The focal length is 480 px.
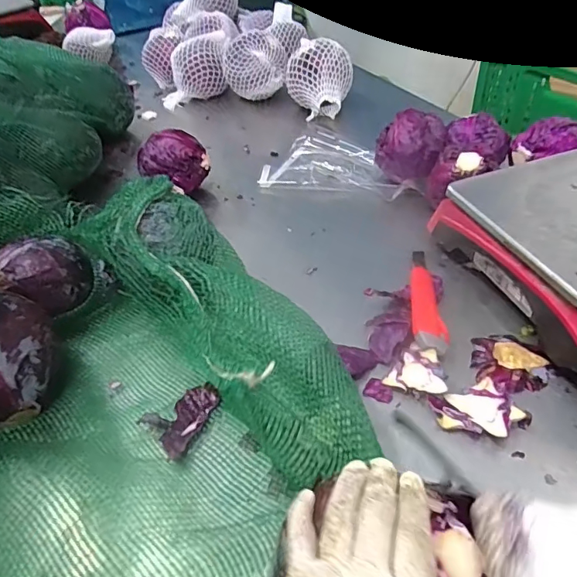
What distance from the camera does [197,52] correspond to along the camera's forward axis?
41.72 inches

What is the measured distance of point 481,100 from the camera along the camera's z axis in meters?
1.43

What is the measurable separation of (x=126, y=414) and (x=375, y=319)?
0.962 feet

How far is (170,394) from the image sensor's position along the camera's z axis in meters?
0.50

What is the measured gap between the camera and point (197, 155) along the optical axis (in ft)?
2.47

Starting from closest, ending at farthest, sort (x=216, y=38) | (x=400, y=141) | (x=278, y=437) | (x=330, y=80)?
(x=278, y=437) → (x=400, y=141) → (x=330, y=80) → (x=216, y=38)

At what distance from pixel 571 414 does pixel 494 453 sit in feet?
0.30

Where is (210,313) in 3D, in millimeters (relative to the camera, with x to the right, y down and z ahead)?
(-73, 23, 445)

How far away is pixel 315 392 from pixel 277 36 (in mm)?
916

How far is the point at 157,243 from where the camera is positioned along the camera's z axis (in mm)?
540

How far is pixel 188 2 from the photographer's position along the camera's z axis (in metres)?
1.17

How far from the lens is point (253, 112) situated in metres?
1.06

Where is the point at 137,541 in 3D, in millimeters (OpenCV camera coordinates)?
(-119, 200, 377)

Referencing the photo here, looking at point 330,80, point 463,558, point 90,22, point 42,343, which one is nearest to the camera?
point 463,558

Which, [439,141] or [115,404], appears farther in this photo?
[439,141]

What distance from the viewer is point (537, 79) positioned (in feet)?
4.18

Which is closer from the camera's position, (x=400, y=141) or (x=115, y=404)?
(x=115, y=404)

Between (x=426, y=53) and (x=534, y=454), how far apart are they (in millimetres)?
2033

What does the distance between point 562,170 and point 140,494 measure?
58.3cm

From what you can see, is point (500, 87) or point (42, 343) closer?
point (42, 343)

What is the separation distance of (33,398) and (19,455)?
5.4cm

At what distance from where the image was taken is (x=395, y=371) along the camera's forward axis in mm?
489

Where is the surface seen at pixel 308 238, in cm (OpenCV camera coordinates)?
(2.8, -7.2, 68.9)
